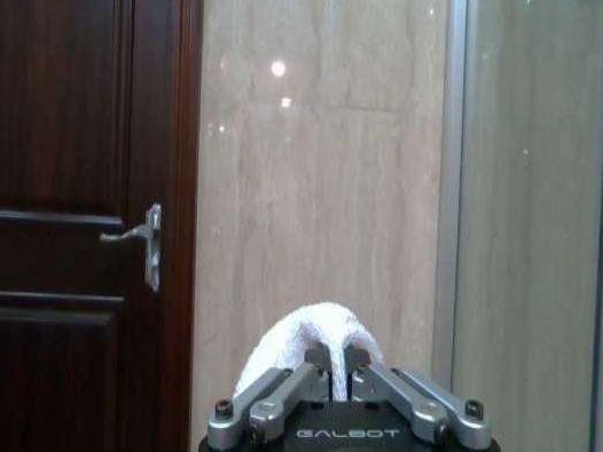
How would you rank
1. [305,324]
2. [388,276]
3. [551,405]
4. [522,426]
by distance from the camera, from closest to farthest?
[305,324] → [551,405] → [522,426] → [388,276]

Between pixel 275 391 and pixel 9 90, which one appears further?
pixel 9 90

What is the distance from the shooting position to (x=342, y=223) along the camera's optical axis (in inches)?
30.68

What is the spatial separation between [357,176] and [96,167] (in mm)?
598

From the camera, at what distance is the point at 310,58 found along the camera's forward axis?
0.785 metres

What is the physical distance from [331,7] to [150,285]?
617 mm

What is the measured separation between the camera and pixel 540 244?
19.47 inches

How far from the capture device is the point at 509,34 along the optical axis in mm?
719

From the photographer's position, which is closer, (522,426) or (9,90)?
(522,426)

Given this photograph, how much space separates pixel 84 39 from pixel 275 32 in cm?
45.4

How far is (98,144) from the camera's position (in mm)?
879

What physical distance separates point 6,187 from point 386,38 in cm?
89.1

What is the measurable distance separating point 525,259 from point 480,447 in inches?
19.38

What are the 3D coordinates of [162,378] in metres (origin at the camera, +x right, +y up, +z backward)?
(-0.284, -0.235, -0.767)

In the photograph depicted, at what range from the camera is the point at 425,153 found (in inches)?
30.78

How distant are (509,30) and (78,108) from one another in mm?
940

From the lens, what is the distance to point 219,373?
30.54 inches

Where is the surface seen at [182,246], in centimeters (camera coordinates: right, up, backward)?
(-23.8, -3.2, -76.1)

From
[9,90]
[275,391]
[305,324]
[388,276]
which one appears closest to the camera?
[275,391]

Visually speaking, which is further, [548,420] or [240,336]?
[240,336]

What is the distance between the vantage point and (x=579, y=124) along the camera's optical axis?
1.420 ft

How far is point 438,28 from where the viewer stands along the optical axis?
78.6 cm

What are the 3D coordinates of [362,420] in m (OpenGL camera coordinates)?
(0.023, -0.054, -0.134)
